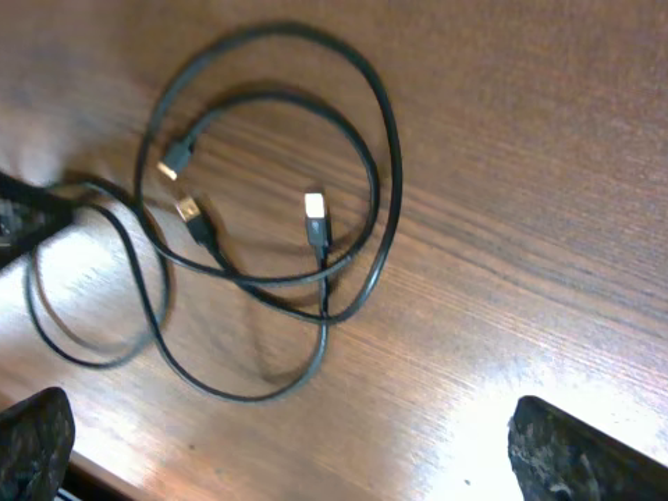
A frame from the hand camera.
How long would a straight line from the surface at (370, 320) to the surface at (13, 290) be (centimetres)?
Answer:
Roughly 31.7 cm.
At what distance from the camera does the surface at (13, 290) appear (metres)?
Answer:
Roughly 0.374 m.
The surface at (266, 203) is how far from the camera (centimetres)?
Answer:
Roughly 29.2 cm.
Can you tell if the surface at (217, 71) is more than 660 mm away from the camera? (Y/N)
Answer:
N.
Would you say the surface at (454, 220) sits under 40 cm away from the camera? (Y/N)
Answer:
Y.
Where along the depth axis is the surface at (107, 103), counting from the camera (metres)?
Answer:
Roughly 0.306 m.
